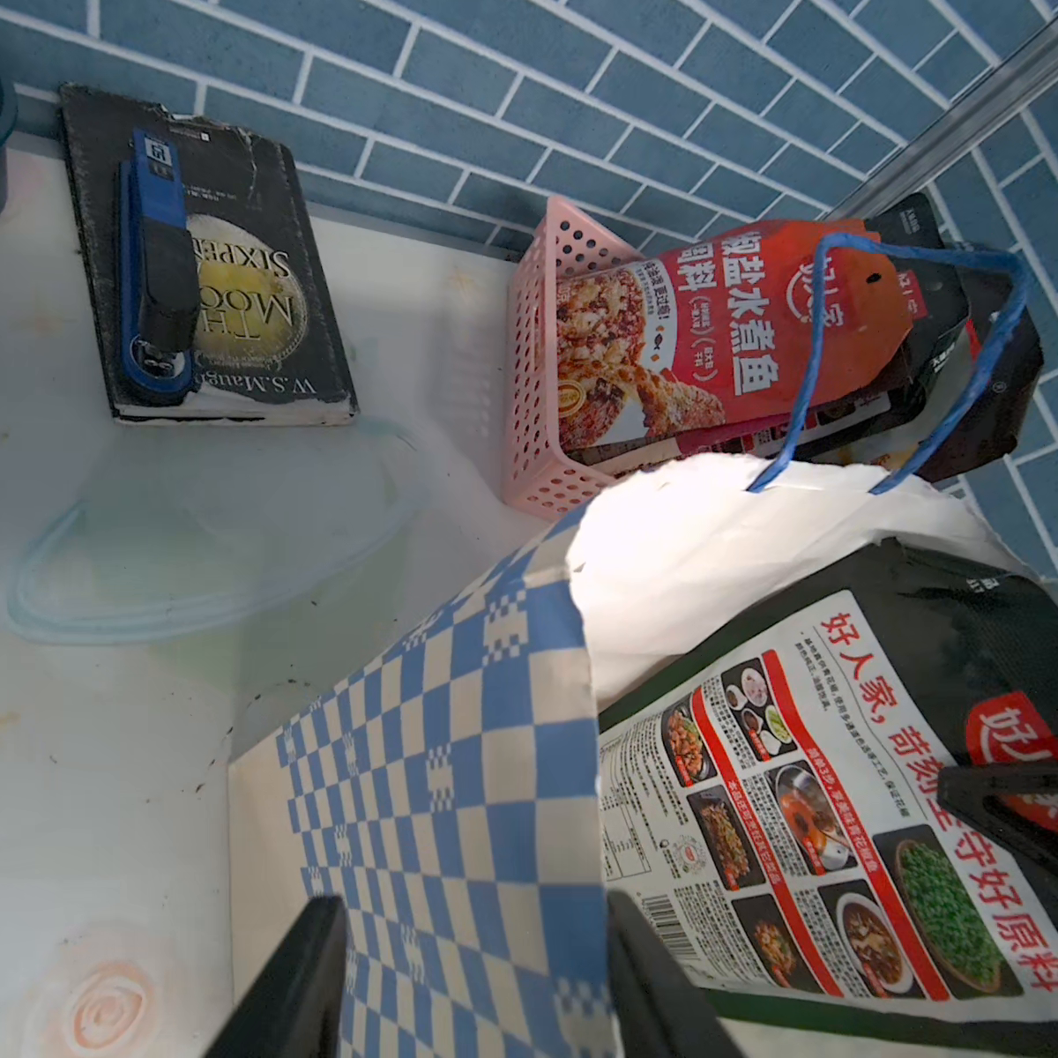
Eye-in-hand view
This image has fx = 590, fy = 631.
Q: If the image were mirrored left-to-right, which side would the black book be on relative to the red-and-brown packet @ (683, 332), right or left?
A: Right
Q: If the arm picks up objects in order from the left of the image to the right, which does it grab first, the red-and-brown packet @ (683, 332) or the black book?
A: The black book
